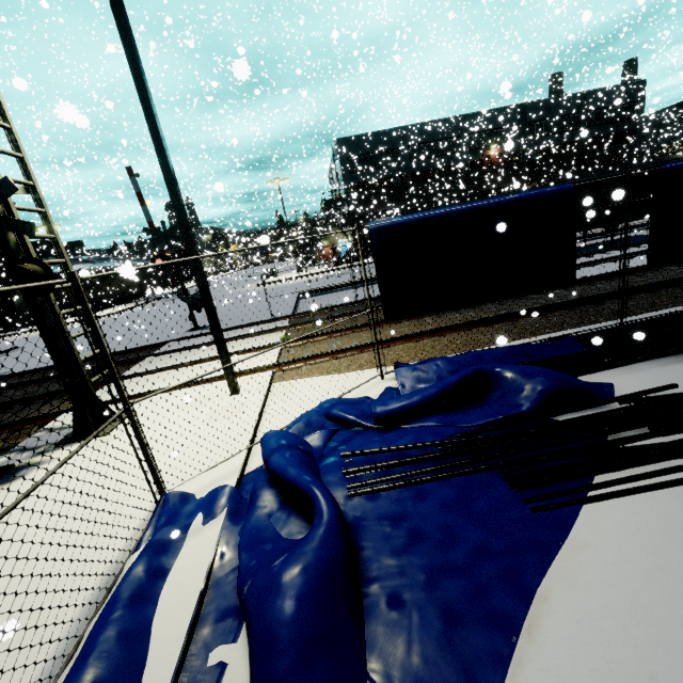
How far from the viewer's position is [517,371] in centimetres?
531

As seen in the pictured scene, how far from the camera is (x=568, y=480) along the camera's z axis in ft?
12.3

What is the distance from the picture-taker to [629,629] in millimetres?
2426

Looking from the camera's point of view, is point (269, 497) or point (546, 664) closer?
point (546, 664)

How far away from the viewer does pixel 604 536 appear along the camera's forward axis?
311 centimetres

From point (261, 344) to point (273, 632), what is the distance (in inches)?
379

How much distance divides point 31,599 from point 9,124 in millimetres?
7546

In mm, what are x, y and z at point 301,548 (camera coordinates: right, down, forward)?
(-350, 1807, 2988)

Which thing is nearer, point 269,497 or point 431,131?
point 269,497

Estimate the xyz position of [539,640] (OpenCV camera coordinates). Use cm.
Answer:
(143, 216, 246)

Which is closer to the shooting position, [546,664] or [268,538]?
[546,664]

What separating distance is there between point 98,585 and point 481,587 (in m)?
3.71

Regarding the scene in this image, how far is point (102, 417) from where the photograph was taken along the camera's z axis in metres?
7.33

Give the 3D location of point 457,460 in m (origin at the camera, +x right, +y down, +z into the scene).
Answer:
(1.47, 1.51, 4.34)

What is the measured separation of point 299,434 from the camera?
5.55 meters

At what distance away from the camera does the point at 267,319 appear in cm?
1490

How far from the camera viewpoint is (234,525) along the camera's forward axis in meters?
3.98

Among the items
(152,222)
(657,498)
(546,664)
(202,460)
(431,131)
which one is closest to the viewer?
(546,664)

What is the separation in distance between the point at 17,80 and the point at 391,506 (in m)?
5.69

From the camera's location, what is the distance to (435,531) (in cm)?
344

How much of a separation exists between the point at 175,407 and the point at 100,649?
5.42 meters

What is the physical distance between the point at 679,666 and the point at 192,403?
779 centimetres

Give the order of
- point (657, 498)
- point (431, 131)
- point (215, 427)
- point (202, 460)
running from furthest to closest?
point (431, 131) > point (215, 427) > point (202, 460) > point (657, 498)
